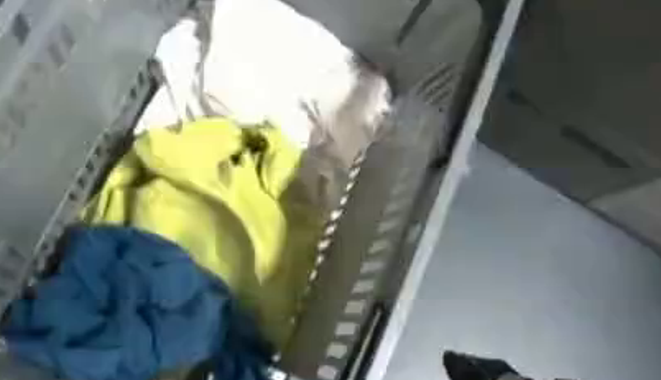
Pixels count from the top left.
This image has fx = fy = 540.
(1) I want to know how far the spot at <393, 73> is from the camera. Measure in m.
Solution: About 0.499 meters.
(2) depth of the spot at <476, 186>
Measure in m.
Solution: About 0.585 meters.
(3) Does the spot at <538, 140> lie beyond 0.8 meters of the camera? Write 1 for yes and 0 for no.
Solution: 0
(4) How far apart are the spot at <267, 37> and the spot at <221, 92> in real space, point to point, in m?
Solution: About 0.063 meters.
